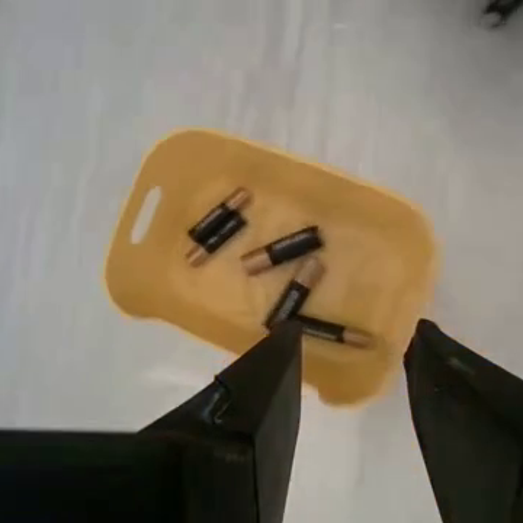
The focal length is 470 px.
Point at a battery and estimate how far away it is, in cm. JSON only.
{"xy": [302, 241], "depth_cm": 26.7}
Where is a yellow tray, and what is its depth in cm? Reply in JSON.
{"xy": [371, 295], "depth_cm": 27.0}
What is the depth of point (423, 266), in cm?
22.4
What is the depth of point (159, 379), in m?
0.290
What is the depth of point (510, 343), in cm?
26.0
